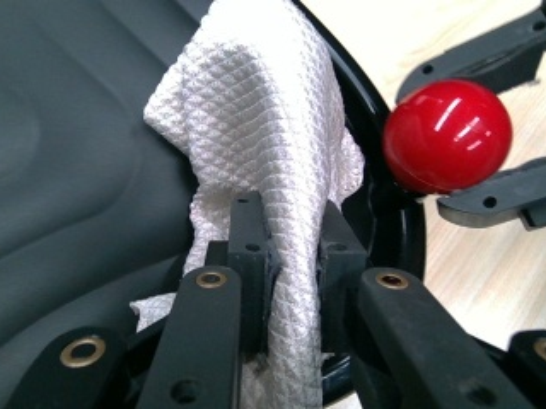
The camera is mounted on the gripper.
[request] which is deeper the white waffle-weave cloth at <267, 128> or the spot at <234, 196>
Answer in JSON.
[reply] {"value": "spot at <234, 196>"}
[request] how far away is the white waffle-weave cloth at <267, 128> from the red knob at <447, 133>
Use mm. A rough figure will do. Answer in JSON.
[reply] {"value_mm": 43}
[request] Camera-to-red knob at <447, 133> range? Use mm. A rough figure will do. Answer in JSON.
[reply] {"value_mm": 91}
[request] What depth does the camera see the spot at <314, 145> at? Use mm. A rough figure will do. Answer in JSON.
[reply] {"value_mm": 91}
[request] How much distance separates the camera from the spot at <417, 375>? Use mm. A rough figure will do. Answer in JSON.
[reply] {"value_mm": 51}
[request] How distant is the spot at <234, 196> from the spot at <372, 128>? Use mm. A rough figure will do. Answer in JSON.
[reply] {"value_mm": 49}
